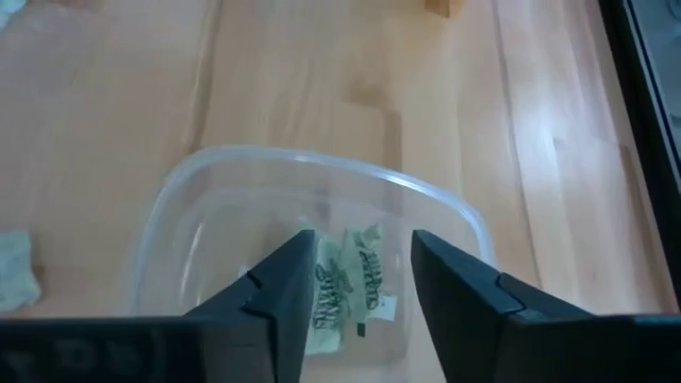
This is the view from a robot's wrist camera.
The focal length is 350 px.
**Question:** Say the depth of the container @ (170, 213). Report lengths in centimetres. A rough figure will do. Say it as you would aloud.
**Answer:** Sixteen centimetres.

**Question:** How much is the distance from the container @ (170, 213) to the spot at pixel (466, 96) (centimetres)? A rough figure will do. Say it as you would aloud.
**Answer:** Twenty-one centimetres.

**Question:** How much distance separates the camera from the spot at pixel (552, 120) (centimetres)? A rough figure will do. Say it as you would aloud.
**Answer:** Twenty-seven centimetres.

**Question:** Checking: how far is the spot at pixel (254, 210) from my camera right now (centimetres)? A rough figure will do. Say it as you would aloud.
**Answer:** Seventeen centimetres.

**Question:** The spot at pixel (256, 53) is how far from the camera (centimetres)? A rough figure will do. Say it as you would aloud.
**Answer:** Twenty centimetres.

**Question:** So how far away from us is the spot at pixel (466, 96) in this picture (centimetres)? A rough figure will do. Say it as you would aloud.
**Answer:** Twenty-five centimetres.

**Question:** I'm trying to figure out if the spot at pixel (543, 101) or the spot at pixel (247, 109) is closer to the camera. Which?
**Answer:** The spot at pixel (247, 109).

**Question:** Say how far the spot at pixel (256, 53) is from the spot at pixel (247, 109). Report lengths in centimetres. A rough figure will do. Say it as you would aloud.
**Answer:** Four centimetres.

